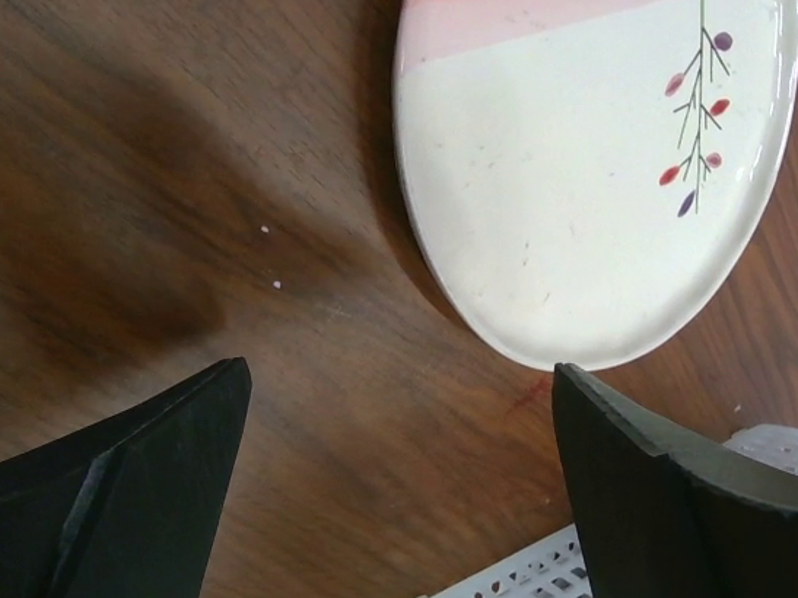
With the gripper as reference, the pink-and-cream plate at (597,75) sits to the right.
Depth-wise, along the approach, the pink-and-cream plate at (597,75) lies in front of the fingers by 107 millimeters.
